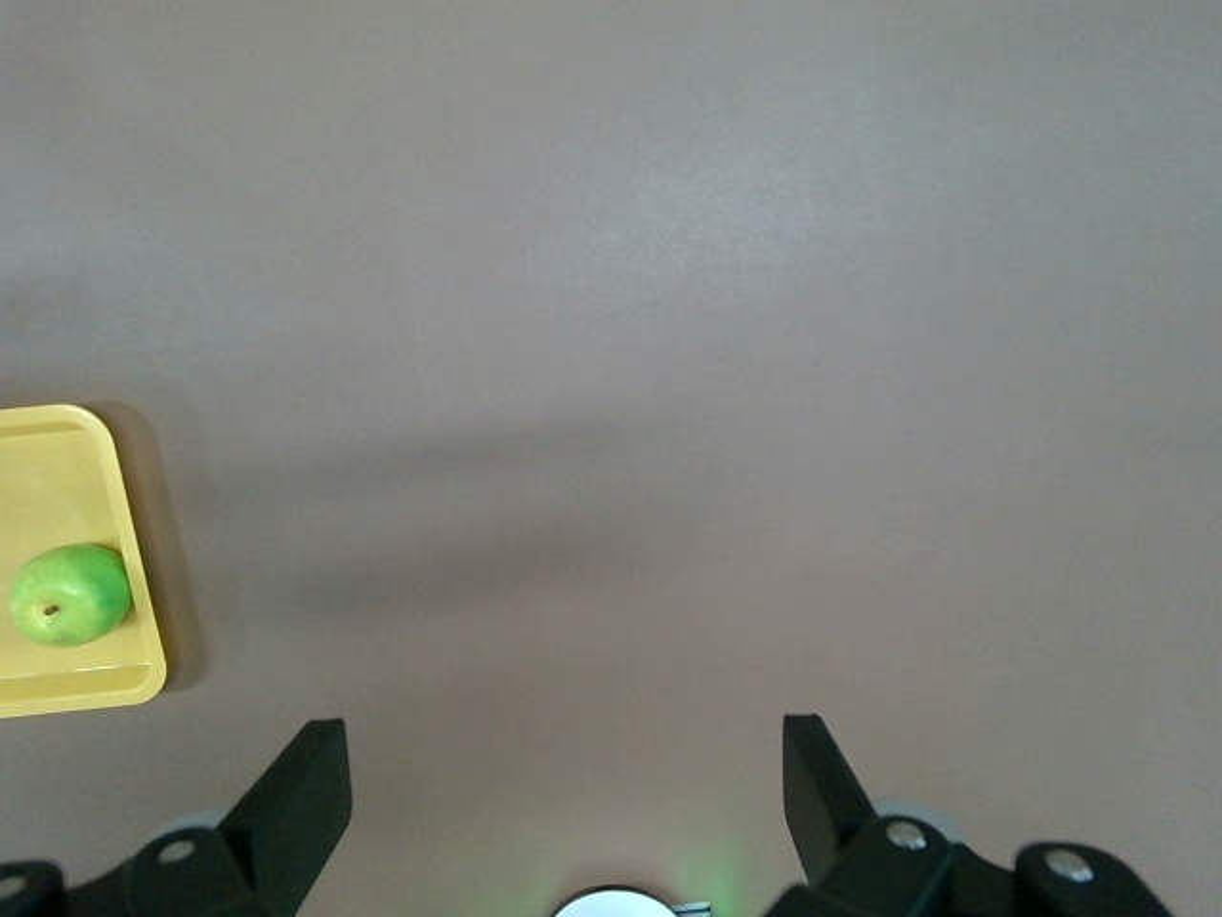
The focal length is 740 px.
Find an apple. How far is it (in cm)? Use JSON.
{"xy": [69, 597], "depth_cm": 57.6}
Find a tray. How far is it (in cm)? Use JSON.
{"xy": [62, 476], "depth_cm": 61.6}
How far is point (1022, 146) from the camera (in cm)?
56.6
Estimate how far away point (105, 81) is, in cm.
56.2
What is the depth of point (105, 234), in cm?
58.6
